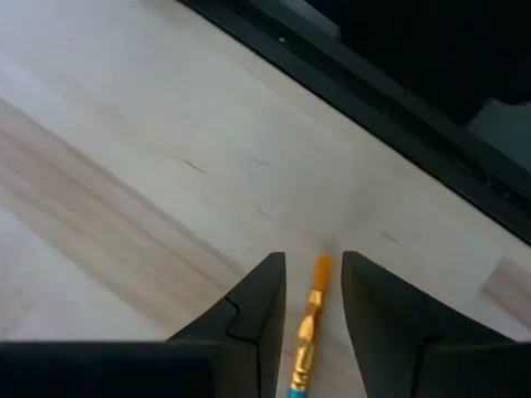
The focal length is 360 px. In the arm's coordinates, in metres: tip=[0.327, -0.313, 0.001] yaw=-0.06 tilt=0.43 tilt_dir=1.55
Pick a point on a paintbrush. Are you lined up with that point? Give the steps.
Paintbrush: at (310, 321)
Where the gripper would land: (312, 262)
Gap right in the picture ≈ -0.001 m
Gap up in the picture ≈ -0.019 m
Picture right, in the arm's axes = (cos(yaw), sin(yaw)) = (cos(-0.06), sin(-0.06)) = (0.998, -0.060)
Picture up, in the arm's axes = (-sin(yaw), cos(yaw)) = (0.060, 0.998)
Move = gap right · picture right + gap up · picture up = -0.001 · (0.998, -0.060) + (-0.019) · (0.060, 0.998) = (-0.002, -0.019) m
New position = tip + move = (0.327, -0.313) + (-0.002, -0.019) = (0.325, -0.332) m
Length of the move = √((-0.002)² + (-0.019)²) = 0.019 m
Lined up (within 0.02 m)? 0.019 < 0.02, so yes
